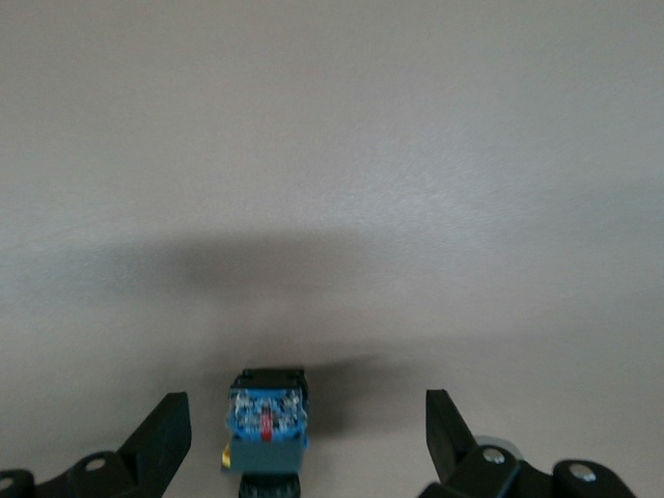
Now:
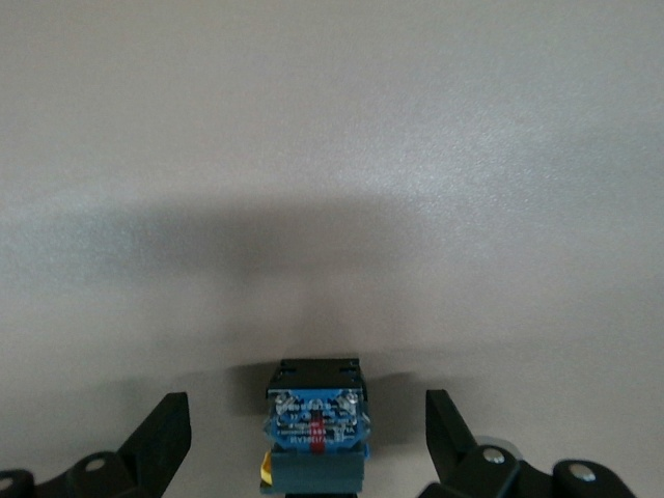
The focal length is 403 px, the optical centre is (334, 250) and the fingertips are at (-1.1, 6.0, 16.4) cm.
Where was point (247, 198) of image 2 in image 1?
[228, 235]
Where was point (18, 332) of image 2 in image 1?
[29, 344]
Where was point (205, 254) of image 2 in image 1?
[187, 283]
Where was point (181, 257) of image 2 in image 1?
[166, 286]
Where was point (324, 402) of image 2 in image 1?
[273, 400]
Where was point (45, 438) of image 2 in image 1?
[44, 432]
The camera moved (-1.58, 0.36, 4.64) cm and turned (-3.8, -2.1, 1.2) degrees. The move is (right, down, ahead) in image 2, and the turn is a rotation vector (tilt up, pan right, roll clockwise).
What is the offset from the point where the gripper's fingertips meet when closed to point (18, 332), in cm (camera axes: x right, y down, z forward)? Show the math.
In image 1: (29, 344)
Lens distortion: small
Without the rotation = (29, 344) rotated by (3.8, 2.1, -1.2) degrees = (57, 320)
Disparity in x = 57 − 18 = 39 px
Pixels from centre = 57 − 334 = -277 px
Depth = (focal length × move right − pixels from centre × move ahead) ÷ disparity = (403 × (-1.58) − (-277) × 4.64) ÷ 39 = (-636.74 − (-1285.28)) ÷ 39 = 648.54 ÷ 39 = 16.6 cm
Right of the camera ≈ -13.2 cm
Down from the camera ≈ 3.4 cm
From the fingertips = (right, down, depth) − fingertips = (-13.2, 3.4, 16.6) − (-1.1, 6.0, 16.4) = (-12.1, -2.6, 0.2) cm
If I closed now, would that point be between the fingertips? no
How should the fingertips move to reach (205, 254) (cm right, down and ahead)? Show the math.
In image 1: (187, 283)
Lens distortion: small
Without the rotation = (187, 283) rotated by (3.8, 2.1, -1.2) degrees = (204, 259)
Disparity in y = 259 − 254 = 5 px, too small to triangulate
Depth by eye ≈ 16.1 cm
Right of the camera = (x − centre x) × depth ÷ focal length = (205 − 334) × 16.1 ÷ 403 = -5.2 cm
Down from the camera = (y − centre y) × depth ÷ focal length = (254 − 250) × 16.1 ÷ 403 = 0.2 cm
From the fingertips = (right, down, depth) − fingertips = (-5.2, 0.2, 16.1) − (-1.1, 6.0, 16.4) = (-4.1, -5.8, -0.3) cm
If I closed now, would that point be between the fingertips? no
